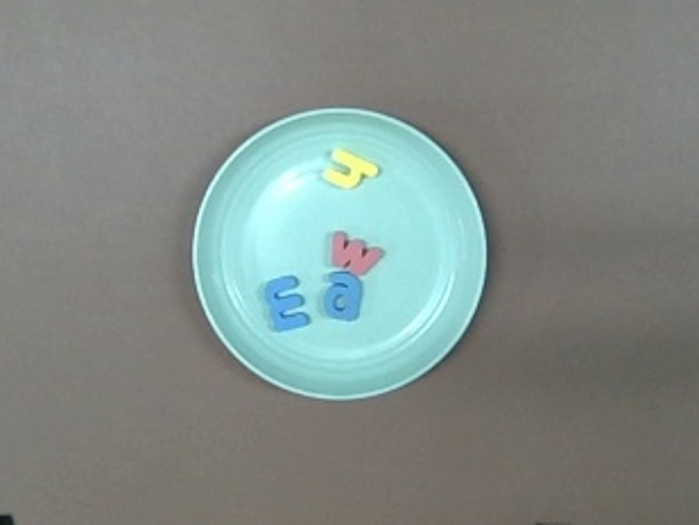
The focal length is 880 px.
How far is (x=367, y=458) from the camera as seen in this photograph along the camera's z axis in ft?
2.101

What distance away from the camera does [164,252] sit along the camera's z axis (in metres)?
0.621

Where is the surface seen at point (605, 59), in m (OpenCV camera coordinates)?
(0.177, -0.140, 0.606)

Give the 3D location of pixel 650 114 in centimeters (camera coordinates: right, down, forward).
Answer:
(20.9, -10.3, 61.0)

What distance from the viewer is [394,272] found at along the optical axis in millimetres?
618

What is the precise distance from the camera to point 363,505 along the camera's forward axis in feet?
2.115

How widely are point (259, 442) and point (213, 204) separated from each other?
177 millimetres

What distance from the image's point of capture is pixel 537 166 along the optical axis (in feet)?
2.016

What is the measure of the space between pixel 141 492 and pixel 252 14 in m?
0.352

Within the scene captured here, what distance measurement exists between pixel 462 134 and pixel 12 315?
0.346 meters

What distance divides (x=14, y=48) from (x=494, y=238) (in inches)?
14.24

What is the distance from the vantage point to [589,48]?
0.605 meters

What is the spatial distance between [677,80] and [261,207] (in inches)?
11.89

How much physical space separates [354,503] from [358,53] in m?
0.323

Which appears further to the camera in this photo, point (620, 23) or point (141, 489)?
point (141, 489)

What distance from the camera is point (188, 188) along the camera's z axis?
0.615 meters

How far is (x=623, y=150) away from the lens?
61.3 centimetres

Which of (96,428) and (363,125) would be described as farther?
(96,428)

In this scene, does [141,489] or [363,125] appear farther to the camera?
[141,489]

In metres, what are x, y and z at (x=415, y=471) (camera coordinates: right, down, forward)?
(0.047, 0.151, 0.642)

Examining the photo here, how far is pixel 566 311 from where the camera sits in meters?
0.627
